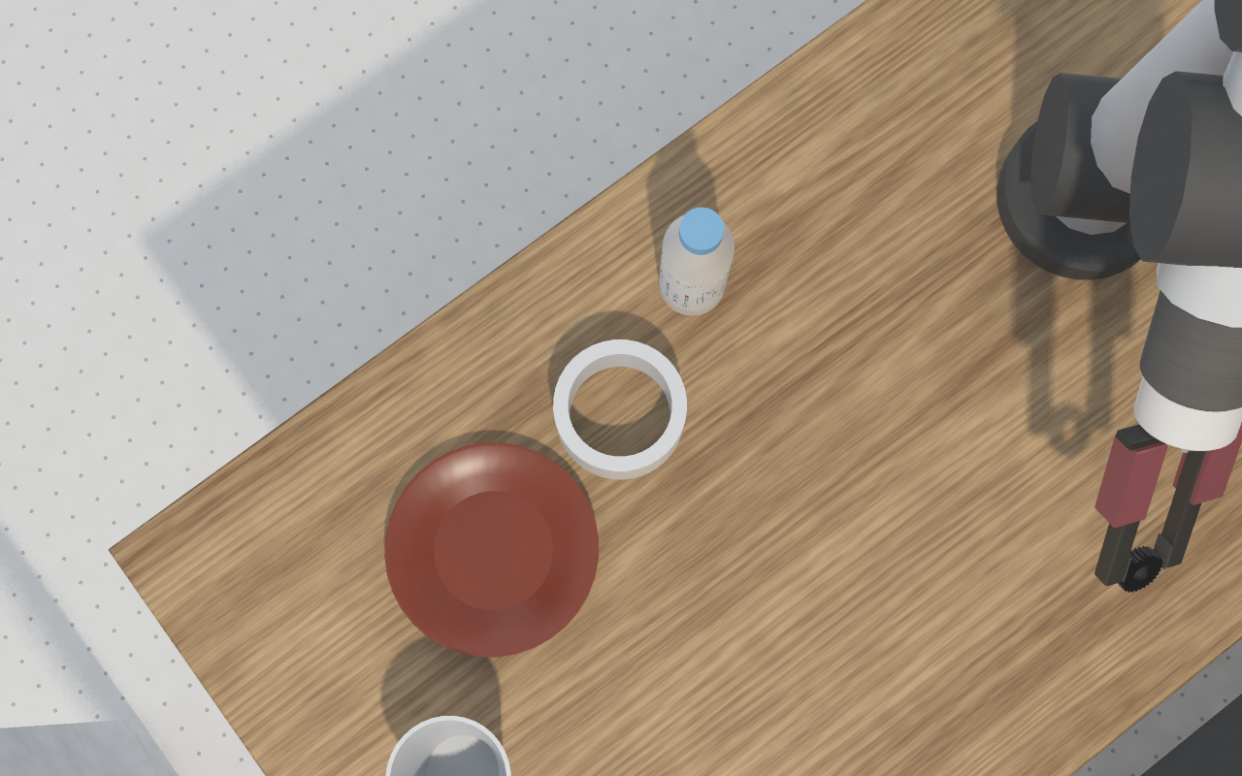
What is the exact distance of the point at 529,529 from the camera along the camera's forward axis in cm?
120.7

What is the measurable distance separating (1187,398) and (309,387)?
1341 millimetres

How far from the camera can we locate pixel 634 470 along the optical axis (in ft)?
3.86

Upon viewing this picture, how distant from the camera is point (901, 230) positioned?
1.25 metres

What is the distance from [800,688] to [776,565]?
92 millimetres

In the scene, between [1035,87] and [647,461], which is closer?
[647,461]

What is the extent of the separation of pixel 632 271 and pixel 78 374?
3.473ft

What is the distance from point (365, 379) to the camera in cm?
123.2

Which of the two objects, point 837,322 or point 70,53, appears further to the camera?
point 70,53

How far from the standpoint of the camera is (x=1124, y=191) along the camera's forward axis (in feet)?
3.64

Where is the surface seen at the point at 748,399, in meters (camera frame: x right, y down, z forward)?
(0.097, 0.008, 1.229)

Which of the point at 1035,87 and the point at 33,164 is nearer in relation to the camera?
the point at 1035,87

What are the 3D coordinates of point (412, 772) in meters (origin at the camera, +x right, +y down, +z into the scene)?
(-0.146, 0.270, 1.137)

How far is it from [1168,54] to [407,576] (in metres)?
0.63

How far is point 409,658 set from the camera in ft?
3.92

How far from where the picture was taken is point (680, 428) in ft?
3.86

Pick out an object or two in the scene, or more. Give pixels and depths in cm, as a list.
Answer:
- gear [1141,568]: 102.7 cm
- bottle [696,262]: 111.8 cm

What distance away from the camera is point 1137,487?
95.1cm
